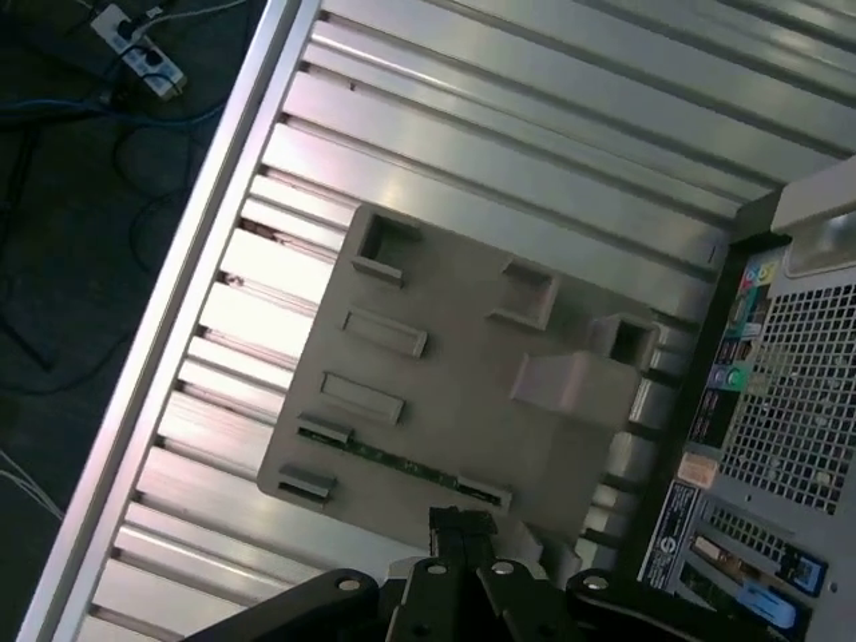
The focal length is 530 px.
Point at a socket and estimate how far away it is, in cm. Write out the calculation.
Pixel: (150, 60)
Opposite edges: (127, 65), (151, 41)
Apparent size = √((151 − 127)² + (65 − 41)²) = 34 px
True size ≈ 7.3 cm
Distance from the camera = focal length × true size ÷ apparent size = 530 × 7.3 ÷ 34 = 113.8 cm
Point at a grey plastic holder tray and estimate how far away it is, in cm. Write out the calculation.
Pixel: (403, 421)
Opposite edges: (307, 343), (606, 454)
Apparent size = √((606 − 307)² + (454 − 343)²) = 319 px
True size ≈ 21.5 cm
Distance from the camera = focal length × true size ÷ apparent size = 530 × 21.5 ÷ 319 = 35.7 cm
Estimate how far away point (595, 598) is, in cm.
11.0
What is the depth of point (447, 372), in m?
0.355
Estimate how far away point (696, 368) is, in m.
0.351
